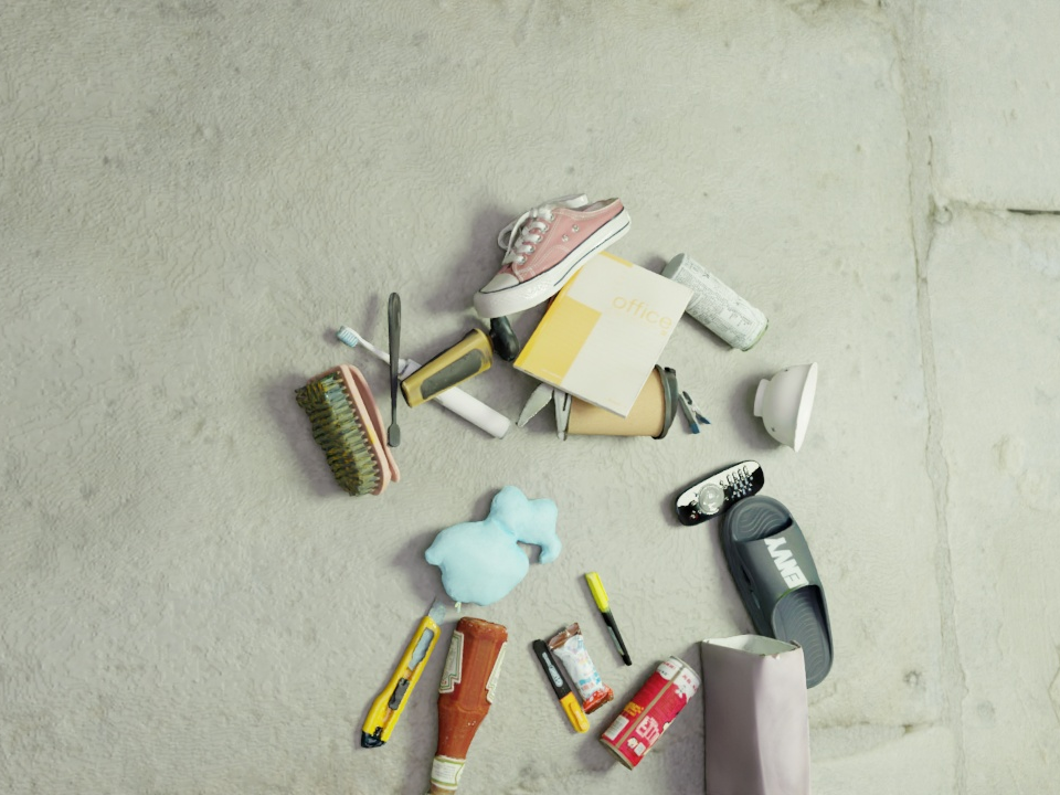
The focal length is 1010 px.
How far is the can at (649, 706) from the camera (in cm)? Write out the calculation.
Edges: (688, 665), (614, 756)
Physical span across the line of sight ≈ 14.0 cm
Apparent span = √((688 − 614)² + (756 − 665)²) = 117 px
Distance from the camera = focal length × physical span ÷ apparent span = 1010 × 14.0 ÷ 117 = 120.9 cm
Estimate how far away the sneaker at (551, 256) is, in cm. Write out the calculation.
Edges: (480, 317), (620, 199)
Physical span across the line of sight ≈ 21.4 cm
Apparent span = √((620 − 480)² + (317 − 199)²) = 183 px
Distance from the camera = focal length × physical span ÷ apparent span = 1010 × 21.4 ÷ 183 = 118.1 cm
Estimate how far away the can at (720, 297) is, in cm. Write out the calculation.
Edges: (664, 265), (760, 339)
Physical span across the line of sight ≈ 15.4 cm
Apparent span = √((760 − 664)² + (339 − 265)²) = 121 px
Distance from the camera = focal length × physical span ÷ apparent span = 1010 × 15.4 ÷ 121 = 128.5 cm
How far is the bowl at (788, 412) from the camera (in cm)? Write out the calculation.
Edges: (813, 362), (791, 449)
Physical span across the line of sight ≈ 11.6 cm
Apparent span = √((813 − 791)² + (449 − 362)²) = 90 px
Distance from the camera = focal length × physical span ÷ apparent span = 1010 × 11.6 ÷ 90 = 130.2 cm
